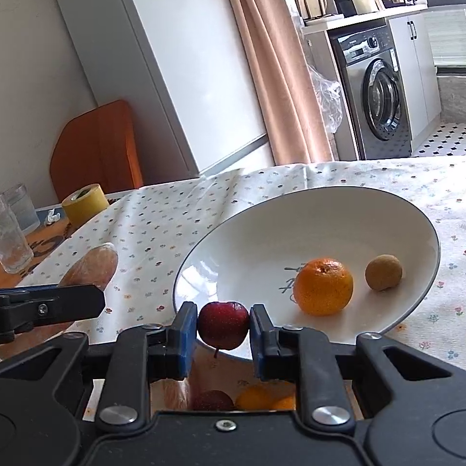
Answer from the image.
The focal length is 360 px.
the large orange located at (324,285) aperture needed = 42 mm
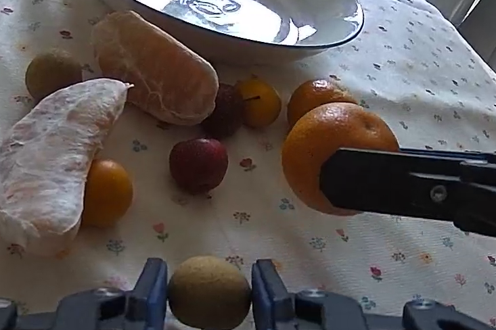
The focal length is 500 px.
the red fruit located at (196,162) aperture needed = 25 mm
